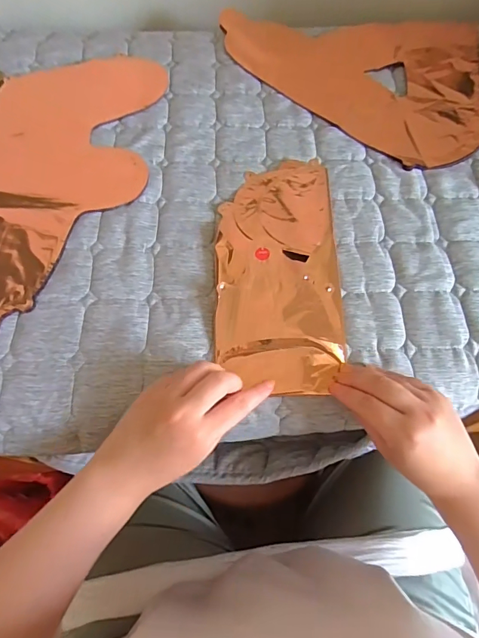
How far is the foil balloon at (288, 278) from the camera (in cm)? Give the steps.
Edge pixels: (284, 161), (282, 396)
Real span ≈ 25.4 cm
Span in the image = √((284 - 282)² + (396 - 161)²) = 235 px
Focal length ≈ 410 px
Depth = focal length · real span / span in the image = 410 · 25.4 / 235 = 44.3 cm
